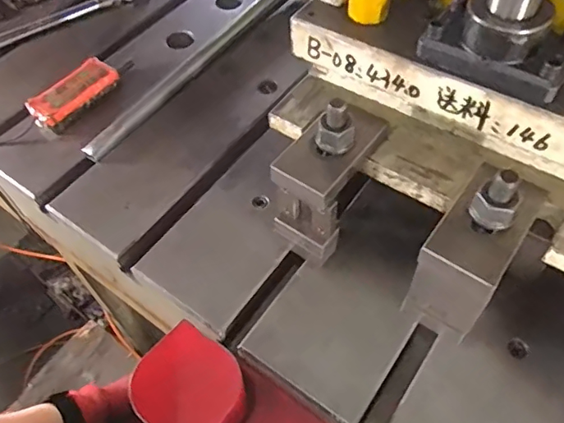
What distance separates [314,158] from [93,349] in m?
1.187

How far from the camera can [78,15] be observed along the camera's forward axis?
1.144 meters

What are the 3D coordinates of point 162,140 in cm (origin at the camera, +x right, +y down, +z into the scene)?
(-21.7, -13.0, 91.1)

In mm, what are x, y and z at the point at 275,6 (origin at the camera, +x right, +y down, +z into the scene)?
(-15, -446, 1091)

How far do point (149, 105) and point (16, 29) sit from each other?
44.7 cm

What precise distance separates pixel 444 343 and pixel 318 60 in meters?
0.399

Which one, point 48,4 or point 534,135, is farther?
point 48,4

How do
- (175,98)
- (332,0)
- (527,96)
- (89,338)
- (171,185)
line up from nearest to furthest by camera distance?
(527,96), (332,0), (171,185), (175,98), (89,338)

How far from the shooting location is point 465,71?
555 millimetres

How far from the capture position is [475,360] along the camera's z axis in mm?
629

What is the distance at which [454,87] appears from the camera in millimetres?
575

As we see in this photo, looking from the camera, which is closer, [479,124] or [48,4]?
[479,124]

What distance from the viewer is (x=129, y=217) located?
2.603ft

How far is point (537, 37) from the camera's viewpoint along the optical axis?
518 mm

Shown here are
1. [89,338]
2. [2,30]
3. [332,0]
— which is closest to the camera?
[332,0]

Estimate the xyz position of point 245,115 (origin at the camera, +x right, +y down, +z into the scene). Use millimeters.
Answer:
(-65, -174, 908)

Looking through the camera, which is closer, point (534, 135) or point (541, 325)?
point (534, 135)

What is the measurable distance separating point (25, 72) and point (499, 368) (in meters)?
1.041

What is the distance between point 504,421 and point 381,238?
0.856 feet

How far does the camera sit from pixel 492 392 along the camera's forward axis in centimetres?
60.8

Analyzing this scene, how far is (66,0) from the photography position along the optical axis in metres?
1.183

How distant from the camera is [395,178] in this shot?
0.648 meters

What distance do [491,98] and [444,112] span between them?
0.062 m
